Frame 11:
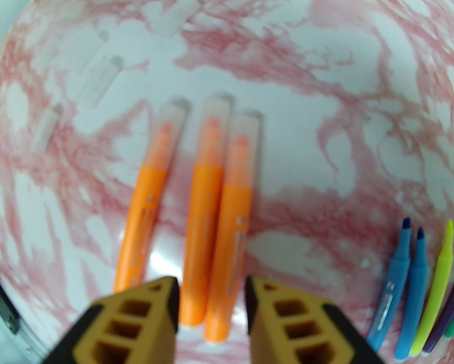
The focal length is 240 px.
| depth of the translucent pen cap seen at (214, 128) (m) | 0.131 |
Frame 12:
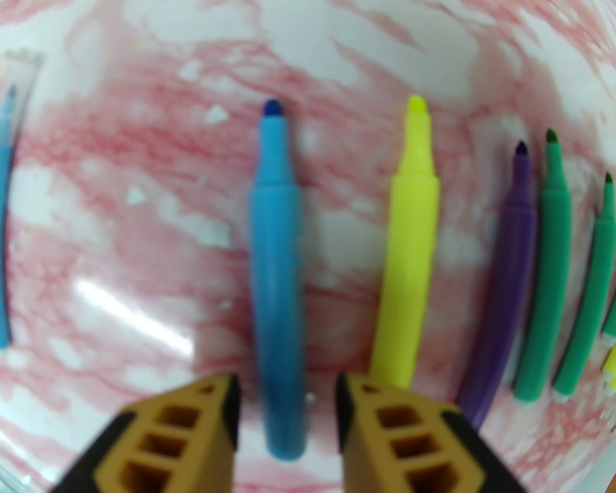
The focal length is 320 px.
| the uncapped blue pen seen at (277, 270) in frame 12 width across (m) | 0.013 |
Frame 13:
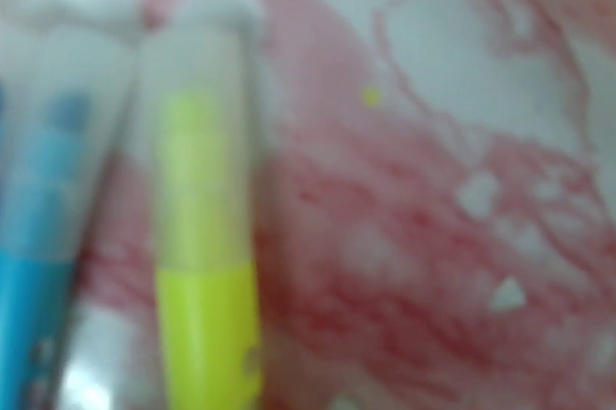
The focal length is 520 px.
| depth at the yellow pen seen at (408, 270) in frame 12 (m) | 0.087 |
